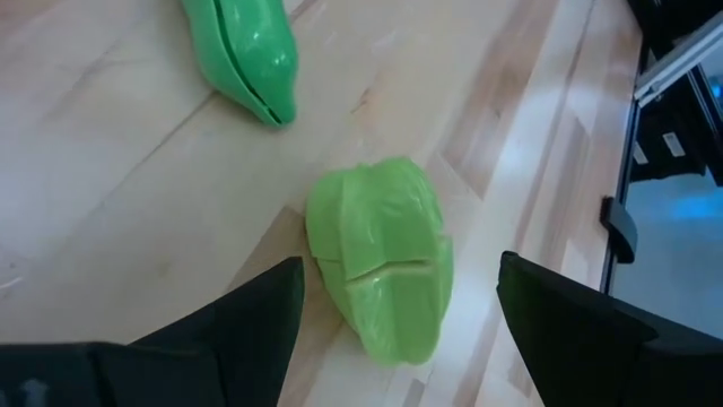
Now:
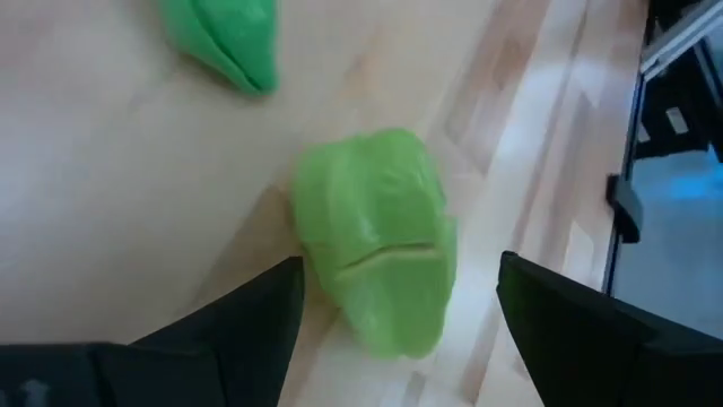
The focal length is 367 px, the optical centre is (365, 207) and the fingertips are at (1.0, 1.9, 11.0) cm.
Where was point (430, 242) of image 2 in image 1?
[429, 259]
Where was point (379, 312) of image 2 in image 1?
[380, 322]
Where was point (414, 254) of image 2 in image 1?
[414, 270]
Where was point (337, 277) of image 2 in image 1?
[344, 289]
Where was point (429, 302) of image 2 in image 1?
[427, 314]
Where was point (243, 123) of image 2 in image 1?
[264, 152]
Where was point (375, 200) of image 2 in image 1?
[380, 222]
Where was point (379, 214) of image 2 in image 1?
[383, 234]
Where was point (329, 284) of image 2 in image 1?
[337, 295]
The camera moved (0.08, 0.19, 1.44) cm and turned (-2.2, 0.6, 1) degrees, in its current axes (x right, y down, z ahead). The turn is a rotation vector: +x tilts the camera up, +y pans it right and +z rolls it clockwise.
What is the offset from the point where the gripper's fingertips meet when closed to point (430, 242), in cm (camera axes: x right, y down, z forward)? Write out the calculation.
Match in image 1: (429, 259)
Lens distortion: small
With the camera's turn undone = (429, 259) rotated by (2.2, -0.6, -1) degrees = (426, 244)
Disparity in x = 426 - 430 = -4 px, too small to triangulate
Depth ≈ 10.3 cm
Right of the camera = (x - centre x) * depth / focal length = (430 - 365) * 10.3 / 367 = 1.8 cm
Down from the camera = (y - centre y) * depth / focal length = (242 - 207) * 10.3 / 367 = 1.0 cm
From the fingertips = (right, down, depth) - fingertips = (1.8, 1.0, 10.3) - (1.0, 1.9, 11.0) = (0.8, -0.9, -0.7) cm
Between the fingers? maybe
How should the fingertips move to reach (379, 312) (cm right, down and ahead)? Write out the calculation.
Match in image 1: (380, 322)
Lens distortion: small
With the camera's turn undone = (380, 322) rotated by (2.2, -0.6, -1) degrees = (378, 306)
Disparity in y = 306 - 312 = -6 px, too small to triangulate
Depth ≈ 10.7 cm
Right of the camera = (x - centre x) * depth / focal length = (379 - 365) * 10.7 / 367 = 0.4 cm
Down from the camera = (y - centre y) * depth / focal length = (312 - 207) * 10.7 / 367 = 3.1 cm
From the fingertips = (right, down, depth) - fingertips = (0.4, 3.1, 10.7) - (1.0, 1.9, 11.0) = (-0.6, 1.2, -0.3) cm
Between the fingers? maybe
